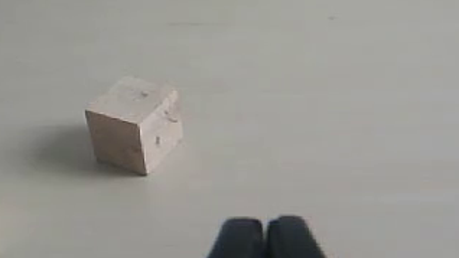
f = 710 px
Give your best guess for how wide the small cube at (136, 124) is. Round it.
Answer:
Somewhere near 5 centimetres.
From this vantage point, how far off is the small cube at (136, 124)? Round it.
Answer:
I'd estimate 40 centimetres.
